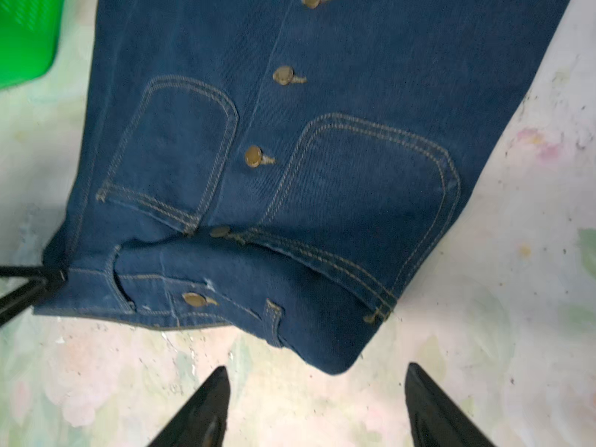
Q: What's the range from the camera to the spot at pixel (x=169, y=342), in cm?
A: about 24.7 cm
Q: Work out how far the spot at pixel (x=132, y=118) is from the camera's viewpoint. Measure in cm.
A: about 27.6 cm
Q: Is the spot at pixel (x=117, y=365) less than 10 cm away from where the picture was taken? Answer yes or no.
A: no
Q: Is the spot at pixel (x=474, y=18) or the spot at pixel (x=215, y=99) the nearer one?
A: the spot at pixel (x=474, y=18)
